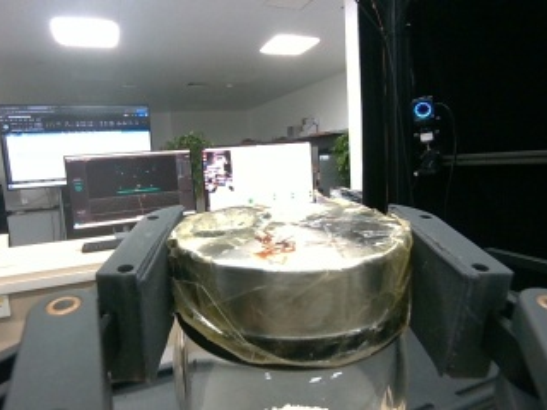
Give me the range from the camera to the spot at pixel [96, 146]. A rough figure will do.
Estimated at 391 centimetres.
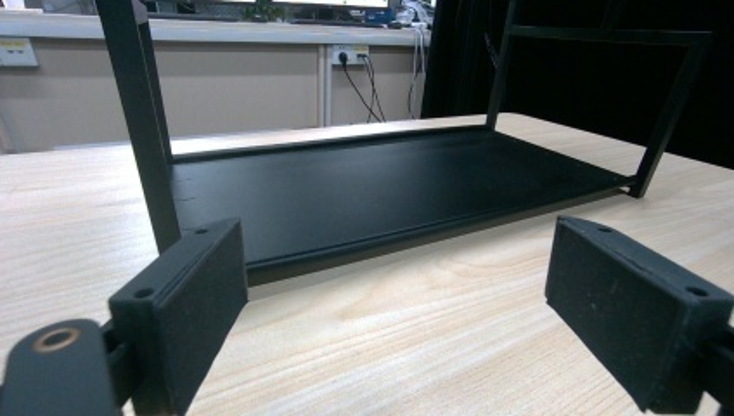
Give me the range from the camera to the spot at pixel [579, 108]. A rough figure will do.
Estimated at 108 centimetres.
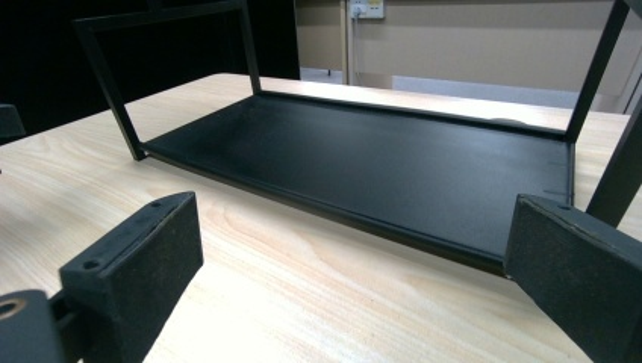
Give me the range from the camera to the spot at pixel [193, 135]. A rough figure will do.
Estimated at 51 centimetres.
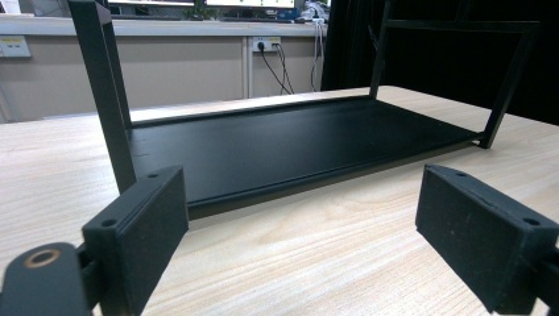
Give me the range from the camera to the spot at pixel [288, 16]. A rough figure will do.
Estimated at 176 centimetres.
